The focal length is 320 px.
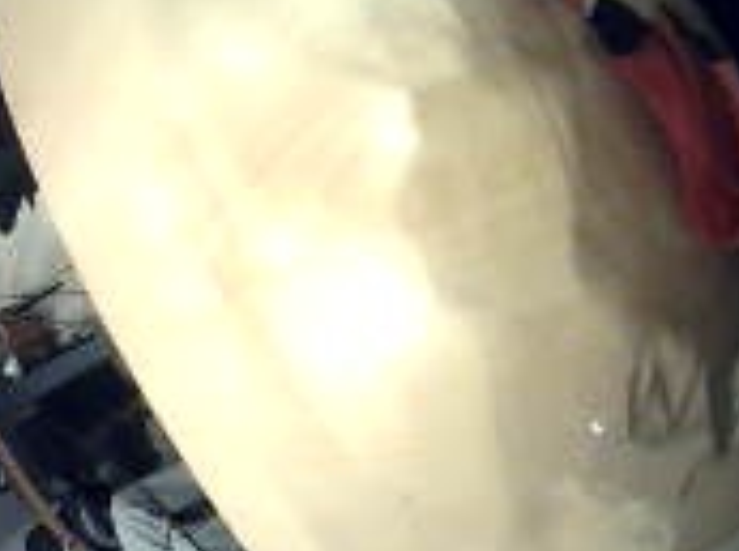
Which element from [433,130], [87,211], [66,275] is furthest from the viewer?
[66,275]

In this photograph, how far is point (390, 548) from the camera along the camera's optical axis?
0.129 meters

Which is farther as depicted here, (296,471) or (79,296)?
(79,296)

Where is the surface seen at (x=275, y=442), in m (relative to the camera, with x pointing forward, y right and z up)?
(0.129, -0.039, -0.076)

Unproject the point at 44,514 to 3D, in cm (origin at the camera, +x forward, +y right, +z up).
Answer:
(31.5, -67.6, -52.7)

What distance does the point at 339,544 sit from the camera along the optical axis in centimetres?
13.7

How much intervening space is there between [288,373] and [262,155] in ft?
0.262

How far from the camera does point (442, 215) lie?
0.306 ft

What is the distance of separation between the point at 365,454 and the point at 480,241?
8.9 centimetres

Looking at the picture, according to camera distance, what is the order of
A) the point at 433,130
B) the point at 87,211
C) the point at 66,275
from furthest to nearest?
the point at 66,275
the point at 87,211
the point at 433,130

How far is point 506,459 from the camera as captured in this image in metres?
0.105

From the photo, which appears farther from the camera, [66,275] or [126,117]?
[66,275]

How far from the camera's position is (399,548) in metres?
0.127

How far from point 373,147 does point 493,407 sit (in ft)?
0.283

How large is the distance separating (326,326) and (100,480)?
195.0 cm

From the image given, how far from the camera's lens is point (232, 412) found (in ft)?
0.430

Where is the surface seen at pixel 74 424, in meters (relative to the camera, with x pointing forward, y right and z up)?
(1.070, -1.527, -0.774)

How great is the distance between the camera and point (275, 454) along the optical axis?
0.131 meters

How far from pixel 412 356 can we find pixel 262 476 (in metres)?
0.106

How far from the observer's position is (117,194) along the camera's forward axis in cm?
11.6

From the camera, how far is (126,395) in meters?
1.292

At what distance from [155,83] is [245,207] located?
0.065 m

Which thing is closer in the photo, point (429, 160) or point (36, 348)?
point (429, 160)
